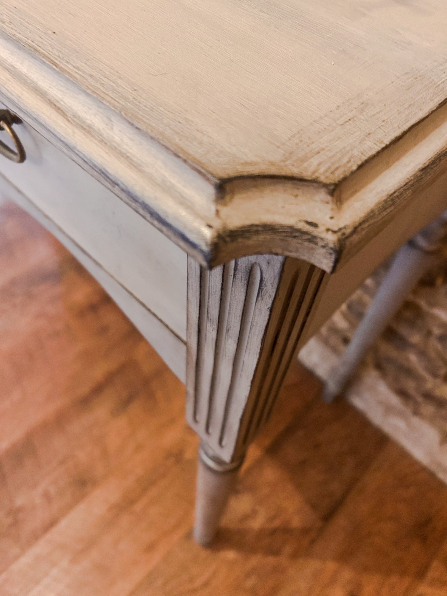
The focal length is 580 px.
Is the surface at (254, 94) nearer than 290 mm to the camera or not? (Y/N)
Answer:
N
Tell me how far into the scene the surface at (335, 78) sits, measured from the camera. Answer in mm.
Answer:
about 483 mm
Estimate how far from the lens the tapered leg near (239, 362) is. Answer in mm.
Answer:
about 553 mm
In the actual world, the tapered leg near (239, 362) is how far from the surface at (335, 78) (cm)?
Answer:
about 26.5 cm
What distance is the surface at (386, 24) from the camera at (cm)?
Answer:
about 54.7 cm
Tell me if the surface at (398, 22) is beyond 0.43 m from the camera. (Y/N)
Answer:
Y
